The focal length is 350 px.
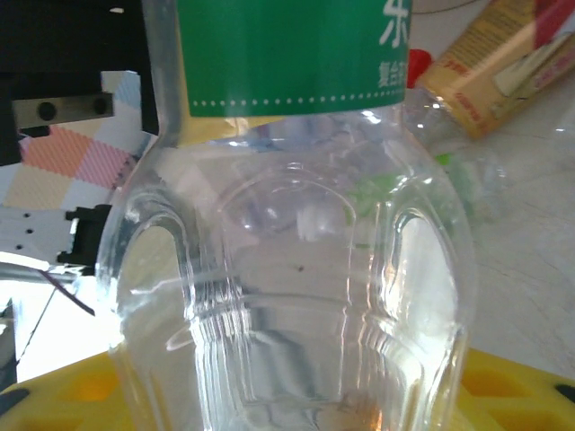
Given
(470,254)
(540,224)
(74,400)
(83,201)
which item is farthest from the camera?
(83,201)

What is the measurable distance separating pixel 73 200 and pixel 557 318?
0.76 m

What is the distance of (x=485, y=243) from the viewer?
10.10 inches

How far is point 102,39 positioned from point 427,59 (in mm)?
258

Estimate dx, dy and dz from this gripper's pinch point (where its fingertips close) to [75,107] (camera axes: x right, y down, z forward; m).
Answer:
(-0.078, -0.075, 0.036)

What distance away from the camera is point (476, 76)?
0.23 meters

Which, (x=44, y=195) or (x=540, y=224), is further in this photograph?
(x=44, y=195)

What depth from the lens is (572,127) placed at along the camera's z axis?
239mm

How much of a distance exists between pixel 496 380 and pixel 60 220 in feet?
1.40

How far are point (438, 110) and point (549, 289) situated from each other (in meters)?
0.14

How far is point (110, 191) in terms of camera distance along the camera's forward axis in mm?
731

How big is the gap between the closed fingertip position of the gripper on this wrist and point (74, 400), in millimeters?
50

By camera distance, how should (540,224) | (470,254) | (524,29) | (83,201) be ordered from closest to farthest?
1. (524,29)
2. (540,224)
3. (470,254)
4. (83,201)

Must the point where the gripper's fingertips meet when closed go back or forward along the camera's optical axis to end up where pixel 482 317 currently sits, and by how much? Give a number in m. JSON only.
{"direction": "forward", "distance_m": 0.153}

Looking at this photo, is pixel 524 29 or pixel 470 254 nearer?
pixel 524 29

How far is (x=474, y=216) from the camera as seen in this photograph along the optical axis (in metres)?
0.27

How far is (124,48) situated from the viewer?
0.13 m

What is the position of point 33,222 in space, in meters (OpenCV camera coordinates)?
(-0.263, 0.006, 0.368)

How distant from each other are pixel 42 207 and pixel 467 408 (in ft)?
2.55

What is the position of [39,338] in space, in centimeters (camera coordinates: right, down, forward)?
(-55.3, 27.8, 79.4)

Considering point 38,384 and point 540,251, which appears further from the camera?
point 540,251

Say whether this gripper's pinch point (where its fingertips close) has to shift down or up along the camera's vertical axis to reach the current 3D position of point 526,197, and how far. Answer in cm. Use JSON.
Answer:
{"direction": "up", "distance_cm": 4.8}

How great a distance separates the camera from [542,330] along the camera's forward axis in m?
0.22

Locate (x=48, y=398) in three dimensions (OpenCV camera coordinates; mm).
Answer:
(-40, 31, 60)

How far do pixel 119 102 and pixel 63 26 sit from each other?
2.029 feet

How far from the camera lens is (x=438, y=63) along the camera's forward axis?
249mm

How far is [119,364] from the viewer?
0.07 meters
